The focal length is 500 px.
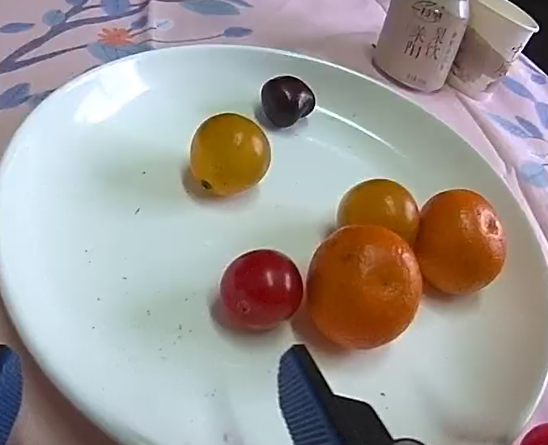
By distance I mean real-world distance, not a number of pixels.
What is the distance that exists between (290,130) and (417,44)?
0.502ft

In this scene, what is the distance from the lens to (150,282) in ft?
0.628

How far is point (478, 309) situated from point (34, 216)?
8.01 inches

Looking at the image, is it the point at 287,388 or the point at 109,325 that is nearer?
the point at 287,388

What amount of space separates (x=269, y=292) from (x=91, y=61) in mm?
221

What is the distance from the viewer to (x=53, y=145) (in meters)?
0.203

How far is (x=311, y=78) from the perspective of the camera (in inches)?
11.88

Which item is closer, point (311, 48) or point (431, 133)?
point (431, 133)

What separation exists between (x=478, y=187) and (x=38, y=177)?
0.752 feet

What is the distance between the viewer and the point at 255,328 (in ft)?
0.619

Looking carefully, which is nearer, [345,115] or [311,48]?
[345,115]

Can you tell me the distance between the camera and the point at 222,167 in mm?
219

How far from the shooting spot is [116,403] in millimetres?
129

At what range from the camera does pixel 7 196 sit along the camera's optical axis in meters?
0.165

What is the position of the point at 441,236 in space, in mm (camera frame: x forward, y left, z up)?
(211, -74, -6)

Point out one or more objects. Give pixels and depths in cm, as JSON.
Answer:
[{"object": "white plate", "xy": [92, 313], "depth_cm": 17.0}, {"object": "red cherry tomato", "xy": [260, 289], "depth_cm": 17.2}, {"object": "paper cup", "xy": [493, 42], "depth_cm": 36.5}, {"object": "drink can", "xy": [420, 27], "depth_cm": 35.2}, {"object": "dark plum", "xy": [286, 99], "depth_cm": 27.5}]

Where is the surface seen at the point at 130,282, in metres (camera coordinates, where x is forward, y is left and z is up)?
(0.188, 0.056, -0.024)

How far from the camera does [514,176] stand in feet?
1.098
